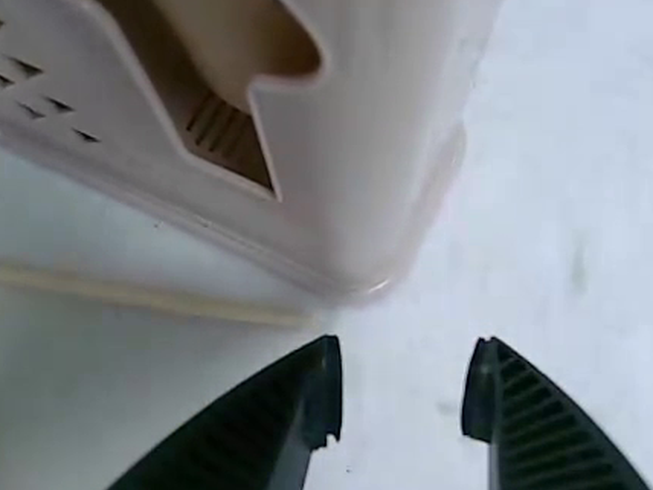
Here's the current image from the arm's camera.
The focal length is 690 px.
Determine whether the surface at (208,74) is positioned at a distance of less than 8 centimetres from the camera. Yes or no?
no
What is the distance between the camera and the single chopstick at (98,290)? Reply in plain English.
I'd say 21.0 centimetres.
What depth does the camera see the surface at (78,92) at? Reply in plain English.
It's about 14.6 centimetres away.
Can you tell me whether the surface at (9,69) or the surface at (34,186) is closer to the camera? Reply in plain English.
That would be the surface at (9,69).
